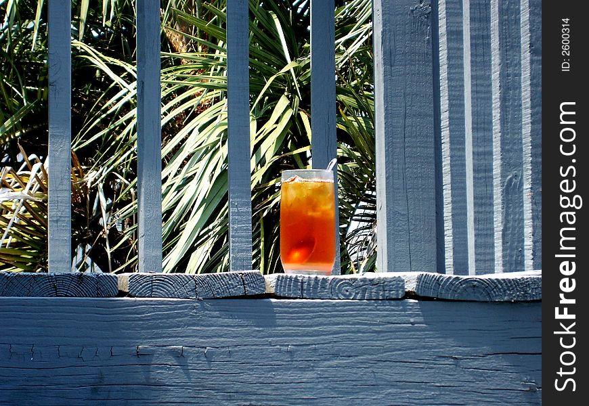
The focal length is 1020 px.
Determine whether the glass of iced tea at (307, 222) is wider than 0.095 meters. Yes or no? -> no
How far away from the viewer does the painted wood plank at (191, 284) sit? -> about 1.19 meters
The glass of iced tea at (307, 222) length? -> about 0.13 meters
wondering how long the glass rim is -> about 0.07 meters
